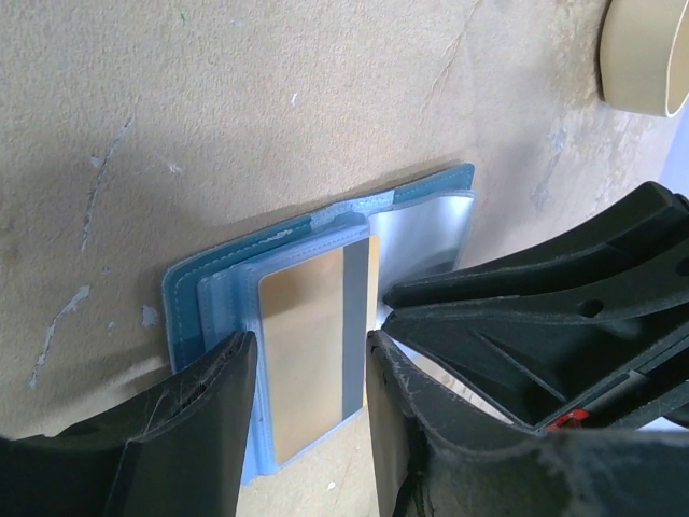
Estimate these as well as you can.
Pick the nearer of the spot at (72,397) and the spot at (473,113). Reply in plain English. -> That's the spot at (72,397).
Estimate how far the spot at (0,226) lies from the spot at (72,397) in the physical scene. [inches] Round it. Reply in plain English. -> Around 2in, point to point.
Which is closest to the camera between the spot at (427,131) and the spot at (53,191)? Reply in plain English. -> The closer one is the spot at (53,191).
I want to know how far the spot at (53,191) is from the spot at (641,411). [inches] Round it. Reply in plain English. -> Close to 8in.
In this photo, does the spot at (387,268) lie less than 11in from the point the shot was taken from? Return a boolean. -> True
How far into the scene is the spot at (641,411), counting from the camera, in inches? Round it. Reply in plain English. -> Its depth is about 7in.
distance camera the spot at (0,226)
[inches] Round it. Reply in plain English. -> Around 4in.
